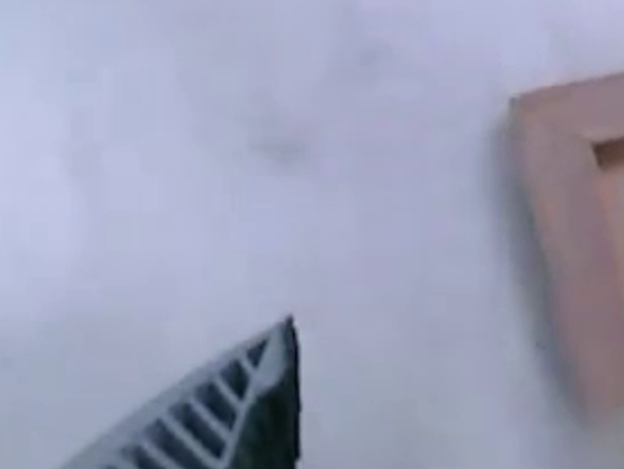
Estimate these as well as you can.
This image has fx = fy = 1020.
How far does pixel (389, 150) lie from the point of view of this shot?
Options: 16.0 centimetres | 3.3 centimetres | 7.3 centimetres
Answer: 16.0 centimetres
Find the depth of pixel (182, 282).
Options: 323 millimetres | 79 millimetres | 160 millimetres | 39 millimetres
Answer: 160 millimetres
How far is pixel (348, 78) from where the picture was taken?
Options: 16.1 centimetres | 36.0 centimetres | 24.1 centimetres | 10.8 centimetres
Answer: 16.1 centimetres
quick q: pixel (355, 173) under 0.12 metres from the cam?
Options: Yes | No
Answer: No
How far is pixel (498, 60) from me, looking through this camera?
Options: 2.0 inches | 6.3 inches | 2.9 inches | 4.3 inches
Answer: 6.3 inches
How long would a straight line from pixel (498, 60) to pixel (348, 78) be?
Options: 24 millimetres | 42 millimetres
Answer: 24 millimetres
